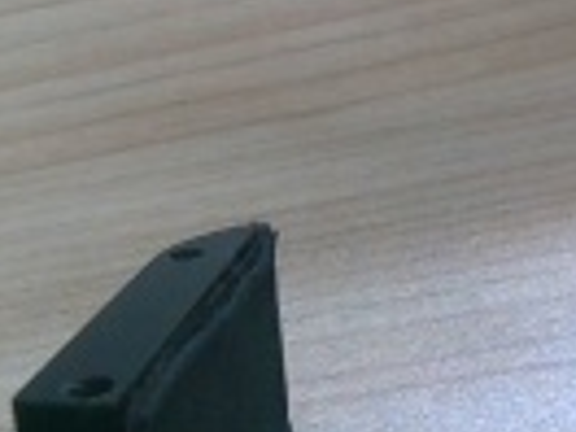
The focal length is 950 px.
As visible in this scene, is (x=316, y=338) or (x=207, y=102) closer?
(x=316, y=338)

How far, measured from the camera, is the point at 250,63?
15.2cm

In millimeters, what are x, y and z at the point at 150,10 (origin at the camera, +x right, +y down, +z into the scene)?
(-20, -31, 158)

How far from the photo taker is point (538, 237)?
0.133 metres

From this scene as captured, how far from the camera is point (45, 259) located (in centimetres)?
13.4

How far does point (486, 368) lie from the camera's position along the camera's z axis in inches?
4.81

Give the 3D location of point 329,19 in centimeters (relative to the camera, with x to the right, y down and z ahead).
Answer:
(0.7, -3.1, 15.7)

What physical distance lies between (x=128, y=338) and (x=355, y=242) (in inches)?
2.35

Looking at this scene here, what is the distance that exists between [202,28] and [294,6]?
0.58 inches

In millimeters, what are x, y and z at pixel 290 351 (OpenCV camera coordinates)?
(1, 17, 125)

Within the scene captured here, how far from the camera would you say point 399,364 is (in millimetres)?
123

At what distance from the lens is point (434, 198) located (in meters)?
0.138

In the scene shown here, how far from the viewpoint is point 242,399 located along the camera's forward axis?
0.289 feet

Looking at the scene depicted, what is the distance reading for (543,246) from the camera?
0.434 ft

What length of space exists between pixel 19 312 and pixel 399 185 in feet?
0.172

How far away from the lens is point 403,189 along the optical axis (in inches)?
5.45

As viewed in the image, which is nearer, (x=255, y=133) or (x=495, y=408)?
(x=495, y=408)

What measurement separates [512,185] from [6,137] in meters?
0.071

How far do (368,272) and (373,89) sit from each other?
0.033 meters

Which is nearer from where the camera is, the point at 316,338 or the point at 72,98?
the point at 316,338
